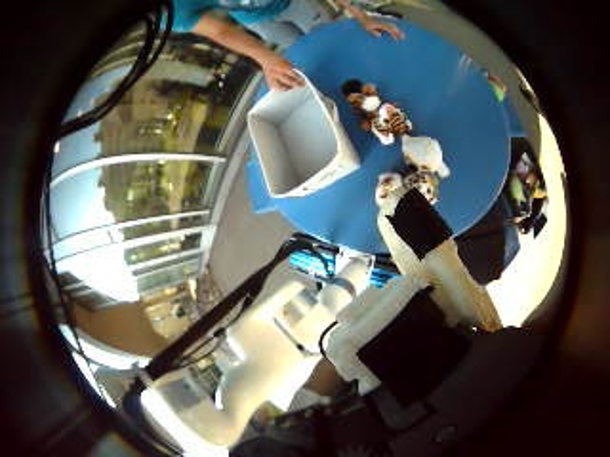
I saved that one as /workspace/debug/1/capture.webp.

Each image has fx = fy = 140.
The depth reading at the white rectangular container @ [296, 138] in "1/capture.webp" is 0.47 m.
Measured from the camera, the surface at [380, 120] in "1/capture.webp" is 0.28 m away.
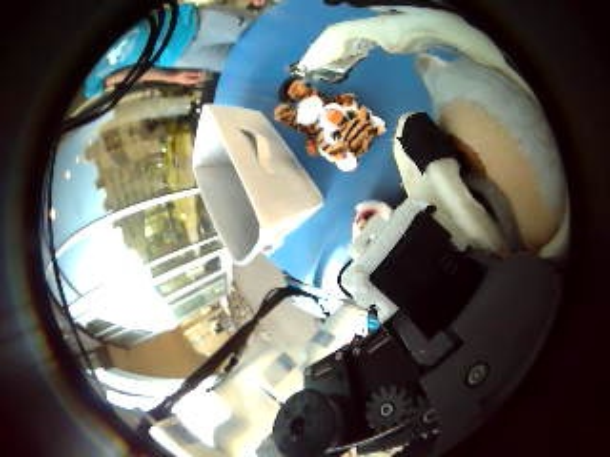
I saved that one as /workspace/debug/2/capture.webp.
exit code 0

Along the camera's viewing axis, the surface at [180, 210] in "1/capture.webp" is 1.92 m out.
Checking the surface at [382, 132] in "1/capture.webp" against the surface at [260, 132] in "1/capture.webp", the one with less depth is the surface at [382, 132] in "1/capture.webp".
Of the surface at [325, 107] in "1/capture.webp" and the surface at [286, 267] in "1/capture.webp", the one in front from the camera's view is the surface at [325, 107] in "1/capture.webp".
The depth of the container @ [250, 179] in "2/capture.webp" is 0.20 m.
